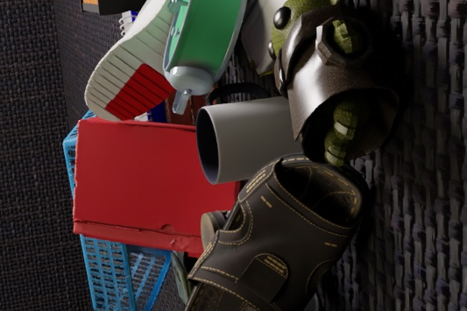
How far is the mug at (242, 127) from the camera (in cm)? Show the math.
Opposite edges: (196, 145), (300, 145)
Physical size ≈ 10.6 cm
Size in pixels = 300 - 196 = 104 px
Focal length ≈ 800 px
Distance = focal length · physical size / size in pixels = 800 · 10.6 / 104 = 81.5 cm
